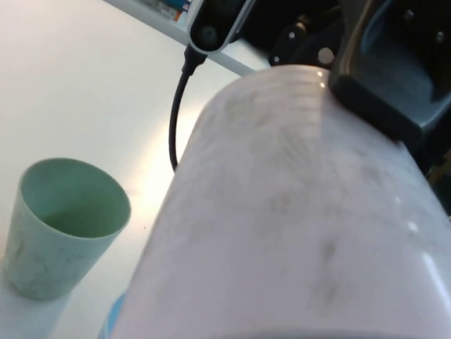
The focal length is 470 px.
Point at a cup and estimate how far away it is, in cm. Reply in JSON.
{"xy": [71, 209], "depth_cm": 39.7}
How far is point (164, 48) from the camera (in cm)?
94.0
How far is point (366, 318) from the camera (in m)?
0.074
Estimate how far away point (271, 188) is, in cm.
9.4
